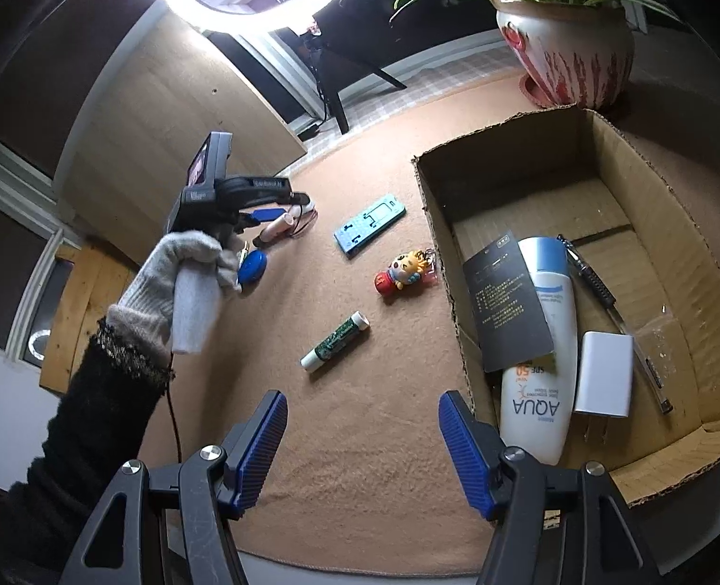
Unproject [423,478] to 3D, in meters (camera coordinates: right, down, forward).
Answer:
(0.045, 0.128, 0.170)

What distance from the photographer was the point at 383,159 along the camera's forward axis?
1.143 ft

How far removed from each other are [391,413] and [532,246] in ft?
0.519

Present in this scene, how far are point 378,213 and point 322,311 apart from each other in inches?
4.63

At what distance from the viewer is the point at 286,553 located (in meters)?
0.186

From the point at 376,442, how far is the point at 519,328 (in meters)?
0.132

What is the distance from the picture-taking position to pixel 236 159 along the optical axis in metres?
0.477

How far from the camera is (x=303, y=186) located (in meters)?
0.423

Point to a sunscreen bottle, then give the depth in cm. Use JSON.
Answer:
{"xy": [539, 409], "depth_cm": 12.6}

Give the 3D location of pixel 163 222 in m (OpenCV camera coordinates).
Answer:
(-0.455, -0.174, 0.558)

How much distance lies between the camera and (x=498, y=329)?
16.7cm

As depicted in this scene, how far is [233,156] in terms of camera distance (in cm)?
47.2

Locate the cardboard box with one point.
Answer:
(653,190)

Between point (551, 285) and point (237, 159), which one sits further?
point (237, 159)

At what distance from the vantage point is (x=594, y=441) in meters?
0.118

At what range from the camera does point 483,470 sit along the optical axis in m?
0.064

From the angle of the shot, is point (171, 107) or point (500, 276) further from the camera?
point (171, 107)

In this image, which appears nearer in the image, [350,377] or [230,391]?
[350,377]

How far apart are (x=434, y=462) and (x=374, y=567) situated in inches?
4.06
